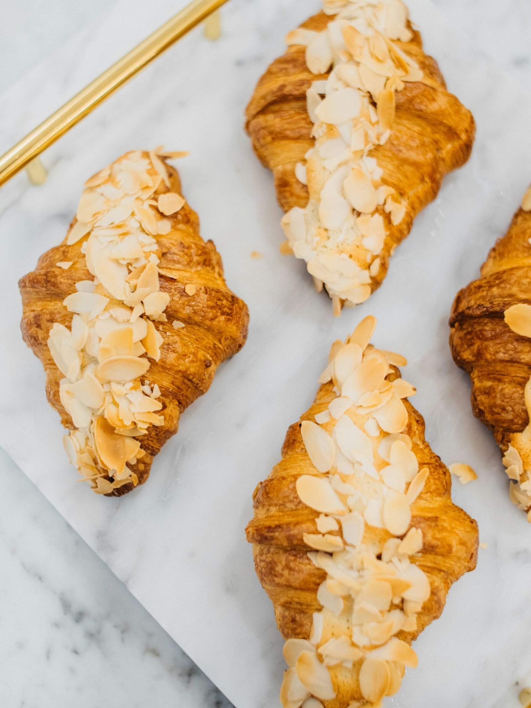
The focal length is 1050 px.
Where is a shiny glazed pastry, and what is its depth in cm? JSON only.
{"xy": [129, 321], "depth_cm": 41.3}
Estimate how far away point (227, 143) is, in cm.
48.1
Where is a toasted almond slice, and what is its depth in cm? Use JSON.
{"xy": [109, 445], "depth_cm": 41.3}
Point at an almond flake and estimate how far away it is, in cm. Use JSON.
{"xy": [122, 369], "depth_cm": 41.0}
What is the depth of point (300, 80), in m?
0.445
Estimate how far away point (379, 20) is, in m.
0.448
